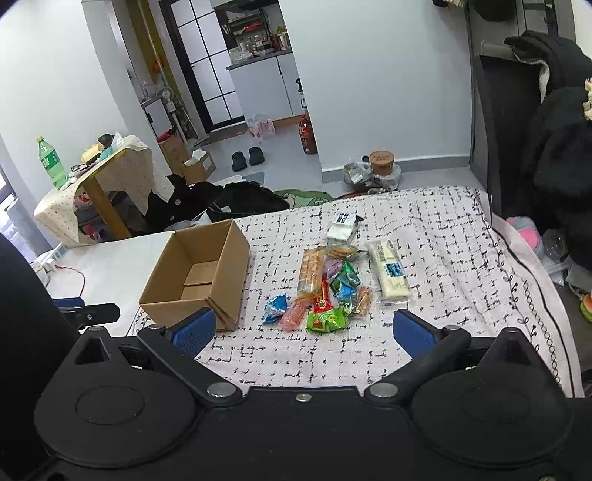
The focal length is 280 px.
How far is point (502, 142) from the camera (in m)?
0.38
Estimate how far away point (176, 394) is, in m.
0.05
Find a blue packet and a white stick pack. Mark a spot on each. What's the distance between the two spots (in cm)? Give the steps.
Blue packet: pixel (275, 306), depth ≈ 44.8 cm
White stick pack: pixel (389, 269), depth ≈ 43.2 cm
Difference across the image ≈ 19.5 cm
Depth difference = 44.8 - 43.2 = 1.6 cm
Distance = sqrt(difference across the image^2 + depth difference^2) = sqrt(19.5^2 + 1.6^2) = 19.6 cm
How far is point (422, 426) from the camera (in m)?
0.04
